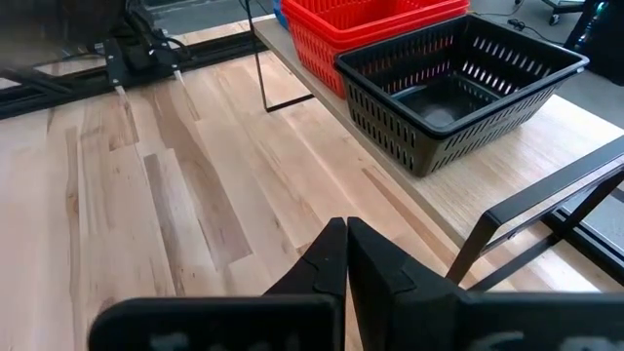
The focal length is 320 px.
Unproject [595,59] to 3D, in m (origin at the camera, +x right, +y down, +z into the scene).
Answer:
(1.889, -0.802, 2.139)

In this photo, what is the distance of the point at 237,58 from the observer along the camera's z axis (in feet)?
2.27

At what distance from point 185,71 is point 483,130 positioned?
0.62 meters

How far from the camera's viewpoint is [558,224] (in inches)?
14.36

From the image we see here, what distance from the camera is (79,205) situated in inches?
16.52

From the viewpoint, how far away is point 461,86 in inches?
11.80

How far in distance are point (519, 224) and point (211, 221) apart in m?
0.33

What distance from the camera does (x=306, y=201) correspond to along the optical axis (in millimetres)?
413

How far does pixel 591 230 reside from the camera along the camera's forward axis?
1.163ft

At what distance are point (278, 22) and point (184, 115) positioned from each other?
9.21 inches

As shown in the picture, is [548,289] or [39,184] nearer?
[548,289]

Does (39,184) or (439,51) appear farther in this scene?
(39,184)

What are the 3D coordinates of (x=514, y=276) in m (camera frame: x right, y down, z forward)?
(0.210, 0.105, 0.335)

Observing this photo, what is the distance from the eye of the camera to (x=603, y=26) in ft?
6.73

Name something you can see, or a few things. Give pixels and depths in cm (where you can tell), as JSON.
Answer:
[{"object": "red basket", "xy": [366, 24]}, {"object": "shelf", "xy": [507, 157], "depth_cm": 24.5}, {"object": "bare wood table", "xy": [147, 214], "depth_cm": 40.5}, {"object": "black basket", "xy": [458, 82], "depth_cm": 30.1}]

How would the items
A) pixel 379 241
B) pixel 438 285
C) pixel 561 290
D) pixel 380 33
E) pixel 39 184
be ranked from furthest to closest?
pixel 39 184 → pixel 561 290 → pixel 380 33 → pixel 379 241 → pixel 438 285

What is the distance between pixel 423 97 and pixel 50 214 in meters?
0.48

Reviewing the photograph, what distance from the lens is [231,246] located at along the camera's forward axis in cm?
37.0
